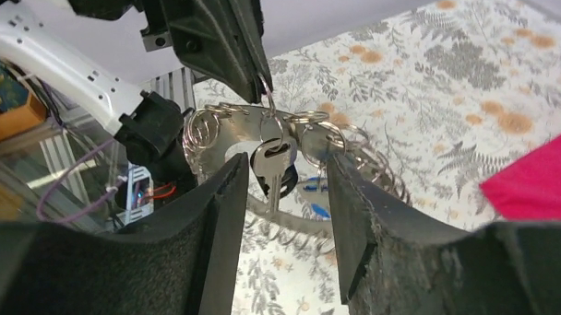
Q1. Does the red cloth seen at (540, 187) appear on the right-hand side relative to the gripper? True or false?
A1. true

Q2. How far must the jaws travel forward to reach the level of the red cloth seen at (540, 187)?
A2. around 132 millimetres

